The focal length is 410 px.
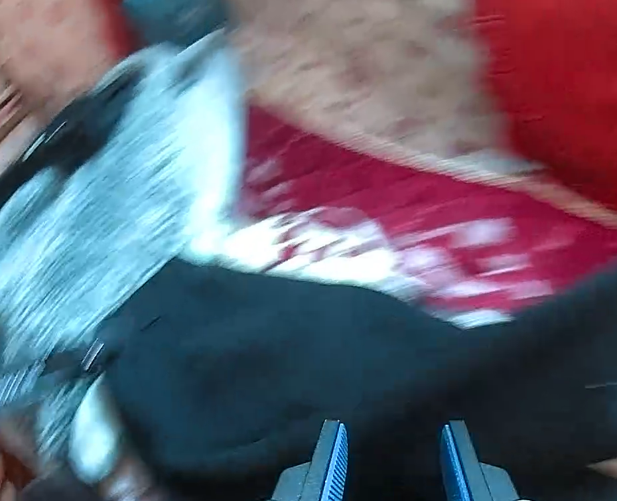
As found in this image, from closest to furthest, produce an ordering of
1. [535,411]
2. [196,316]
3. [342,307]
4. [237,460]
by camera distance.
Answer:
1. [535,411]
2. [237,460]
3. [342,307]
4. [196,316]

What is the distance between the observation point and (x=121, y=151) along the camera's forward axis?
38.7 cm

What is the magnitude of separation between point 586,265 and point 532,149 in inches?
7.12

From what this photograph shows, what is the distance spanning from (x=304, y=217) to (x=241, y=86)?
0.785 feet

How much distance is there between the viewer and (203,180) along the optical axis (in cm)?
40.2

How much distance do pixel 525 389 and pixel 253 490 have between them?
0.128m

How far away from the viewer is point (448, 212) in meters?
0.276

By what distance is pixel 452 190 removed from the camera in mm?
305

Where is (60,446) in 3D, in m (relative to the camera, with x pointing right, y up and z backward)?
(-0.236, -0.158, -0.291)

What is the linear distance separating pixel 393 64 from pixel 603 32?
0.293 meters

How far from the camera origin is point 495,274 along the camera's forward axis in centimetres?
22.1

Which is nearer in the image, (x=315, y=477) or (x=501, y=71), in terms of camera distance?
(x=315, y=477)

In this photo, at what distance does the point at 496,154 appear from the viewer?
0.404 m

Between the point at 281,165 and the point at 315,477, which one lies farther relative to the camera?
the point at 281,165

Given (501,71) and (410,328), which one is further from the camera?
(501,71)

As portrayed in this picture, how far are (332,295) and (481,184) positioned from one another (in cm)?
16.3

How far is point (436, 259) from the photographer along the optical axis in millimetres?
237

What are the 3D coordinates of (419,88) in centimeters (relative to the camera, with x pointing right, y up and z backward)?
(12.5, 20.3, -46.2)

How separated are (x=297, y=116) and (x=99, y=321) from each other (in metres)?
0.301

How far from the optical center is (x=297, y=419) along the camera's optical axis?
17.6 cm

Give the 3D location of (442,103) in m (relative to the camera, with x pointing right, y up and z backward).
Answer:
(0.149, 0.180, -0.447)

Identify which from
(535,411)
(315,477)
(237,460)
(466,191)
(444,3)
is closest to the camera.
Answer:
(315,477)

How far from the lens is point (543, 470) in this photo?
117 mm
